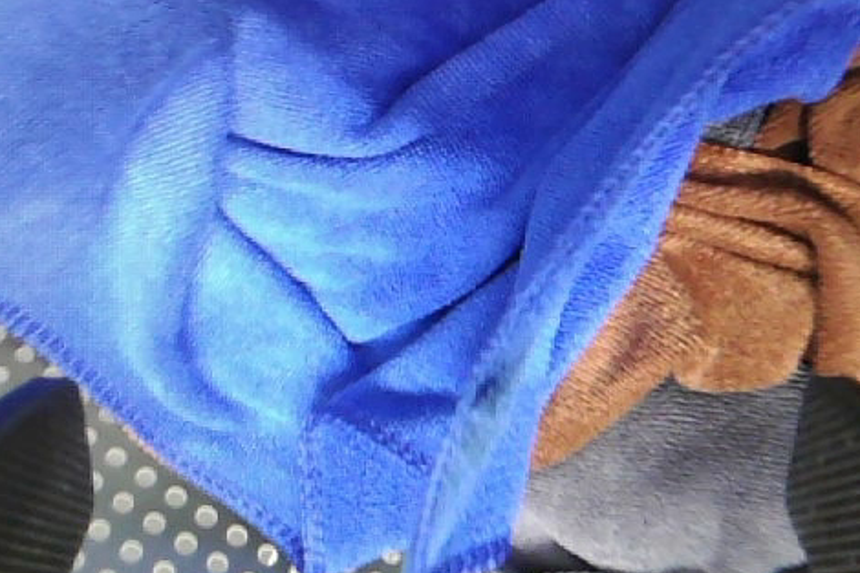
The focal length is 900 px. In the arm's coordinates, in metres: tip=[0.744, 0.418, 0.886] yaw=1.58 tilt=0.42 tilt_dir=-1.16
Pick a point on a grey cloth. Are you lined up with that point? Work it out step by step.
Grey cloth: at (646, 537)
Where the gripper would land: (523, 296)
Gap right in the picture ≈ 0.025 m
Gap up in the picture ≈ -0.088 m
Picture right, in the arm's axes = (cos(yaw), sin(yaw)) = (cos(1.58), sin(1.58)) = (-0.009, 1.000)
Picture up, in the arm's axes = (-sin(yaw), cos(yaw)) = (-1.000, -0.009)
Move = gap right × picture right + gap up × picture up = 0.025 × (-0.009, 1.000) + (-0.088) × (-1.000, -0.009) = (0.088, 0.026) m
New position = tip + move = (0.744, 0.418) + (0.088, 0.026) = (0.832, 0.444) m
Length of the move = √(0.088² + 0.026²) = 0.092 m
Lined up (within 0.02 m)? 0.092 ≥ 0.02, so no
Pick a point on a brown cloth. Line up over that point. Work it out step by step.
Brown cloth: at (849, 264)
Where the gripper would land: (523, 296)
Gap right in the picture ≈ 0.053 m
Gap up in the picture ≈ -0.014 m (measured parallel to the ground, though from here the point appears above the landing spot)
Picture right, in the arm's axes = (cos(yaw), sin(yaw)) = (cos(1.58), sin(1.58)) = (-0.009, 1.000)
Picture up, in the arm's axes = (-sin(yaw), cos(yaw)) = (-1.000, -0.009)
Move = gap right × picture right + gap up × picture up = 0.053 × (-0.009, 1.000) + (-0.014) × (-1.000, -0.009) = (0.014, 0.053) m
New position = tip + move = (0.744, 0.418) + (0.014, 0.053) = (0.758, 0.471) m
Length of the move = √(0.014² + 0.053²) = 0.055 m
Already lined up (within 0.02 m)? 0.055 ≥ 0.02, so no
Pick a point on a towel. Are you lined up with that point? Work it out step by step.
Towel: at (339, 116)
Where the gripper would land: (523, 296)
Gap right in the picture ≈ -0.050 m
Gap up in the picture ≈ 0.011 m
Picture right, in the arm's axes = (cos(yaw), sin(yaw)) = (cos(1.58), sin(1.58)) = (-0.009, 1.000)
Picture up, in the arm's axes = (-sin(yaw), cos(yaw)) = (-1.000, -0.009)
Move = gap right × picture right + gap up × picture up = -0.050 × (-0.009, 1.000) + 0.011 × (-1.000, -0.009) = (-0.011, -0.050) m
New position = tip + move = (0.744, 0.418) + (-0.011, -0.050) = (0.733, 0.368) m
Length of the move = √((-0.011)² + (-0.050)²) = 0.051 m
Lined up (within 0.02 m)? 0.051 ≥ 0.02, so no
